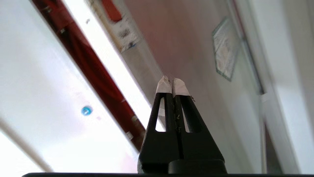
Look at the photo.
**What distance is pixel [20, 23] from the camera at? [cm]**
Close to 73.7 cm.

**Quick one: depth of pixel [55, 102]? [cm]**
Roughly 88.3 cm.

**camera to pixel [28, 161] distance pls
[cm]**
Estimated at 97.5 cm.

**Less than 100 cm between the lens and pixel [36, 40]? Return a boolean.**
True

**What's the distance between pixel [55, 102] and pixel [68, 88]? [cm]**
They're about 11.8 cm apart.

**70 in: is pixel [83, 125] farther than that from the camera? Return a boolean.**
False

